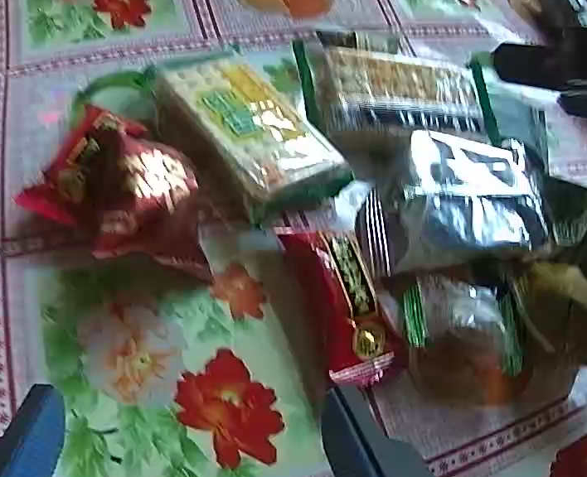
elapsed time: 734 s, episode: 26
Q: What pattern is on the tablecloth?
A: It has red and pale orange flowers with green leaves, set in panels with patterned borders.
Q: How much further from the lens than the yellow-green cracker pack at (251, 131) is the tan cracker pack at (400, 85) (cm)?
A: around 3 centimeters
Q: Camera distance of the point at (351, 305) (cm)?
A: around 18 centimeters
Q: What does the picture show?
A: The picture shows an assortment of individually wrapped snacks on a flower-patterned tablecloth, with dark gripper tips in view.
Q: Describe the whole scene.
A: Several wrapped snacks lie on a floral tablecloth, including red packets, clear packs with green ends and a shiny silver package. Most of them are grouped toward the upper and right parts of the view. Dark gripper parts show at the bottom edge.
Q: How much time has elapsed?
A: 734 seconds
